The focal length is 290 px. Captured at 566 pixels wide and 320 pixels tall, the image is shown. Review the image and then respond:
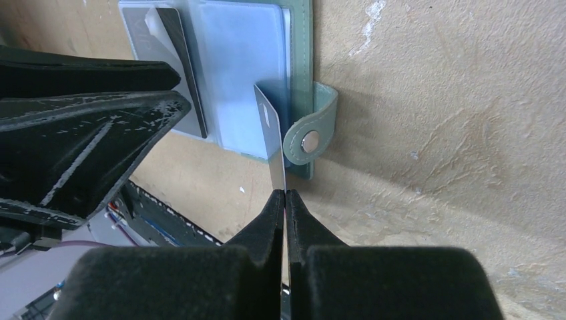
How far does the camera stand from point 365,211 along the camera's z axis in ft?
0.552

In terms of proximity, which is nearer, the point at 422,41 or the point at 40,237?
the point at 422,41

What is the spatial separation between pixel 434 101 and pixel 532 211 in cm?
5.8

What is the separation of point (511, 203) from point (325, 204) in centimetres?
9.7

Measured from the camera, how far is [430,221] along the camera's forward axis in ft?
0.476

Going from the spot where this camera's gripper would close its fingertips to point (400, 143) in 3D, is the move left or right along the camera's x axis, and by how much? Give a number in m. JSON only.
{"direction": "right", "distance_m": 0.054}

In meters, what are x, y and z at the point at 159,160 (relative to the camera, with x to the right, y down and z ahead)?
(-0.138, -0.005, 0.310)

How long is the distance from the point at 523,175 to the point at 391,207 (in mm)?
60

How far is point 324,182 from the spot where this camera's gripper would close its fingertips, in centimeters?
3.6

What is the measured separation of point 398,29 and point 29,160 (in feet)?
0.537

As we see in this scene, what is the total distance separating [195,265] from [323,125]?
10.8 centimetres

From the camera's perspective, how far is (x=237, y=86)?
0.549 ft

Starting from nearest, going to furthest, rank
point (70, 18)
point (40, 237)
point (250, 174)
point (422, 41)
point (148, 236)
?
point (422, 41), point (40, 237), point (250, 174), point (70, 18), point (148, 236)

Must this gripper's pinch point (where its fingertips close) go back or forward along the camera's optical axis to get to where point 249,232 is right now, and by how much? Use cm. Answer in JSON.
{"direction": "back", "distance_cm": 6.0}

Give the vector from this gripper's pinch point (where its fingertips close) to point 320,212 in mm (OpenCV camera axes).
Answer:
(23, 16, 43)

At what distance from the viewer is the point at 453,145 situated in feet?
0.395

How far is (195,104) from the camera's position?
0.645ft

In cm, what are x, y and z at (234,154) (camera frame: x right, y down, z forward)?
(-4.1, -0.8, 22.0)

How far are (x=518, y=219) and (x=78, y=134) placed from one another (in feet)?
0.631

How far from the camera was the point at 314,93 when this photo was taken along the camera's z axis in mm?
146

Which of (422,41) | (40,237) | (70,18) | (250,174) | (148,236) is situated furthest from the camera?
(148,236)

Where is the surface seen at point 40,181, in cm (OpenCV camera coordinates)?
(-11.4, 0.7, 13.1)

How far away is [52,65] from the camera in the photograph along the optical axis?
0.135 m

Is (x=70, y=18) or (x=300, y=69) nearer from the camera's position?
(x=300, y=69)

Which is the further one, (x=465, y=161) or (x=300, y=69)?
(x=300, y=69)

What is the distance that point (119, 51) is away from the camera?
25.1 centimetres

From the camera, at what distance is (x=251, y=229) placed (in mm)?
92
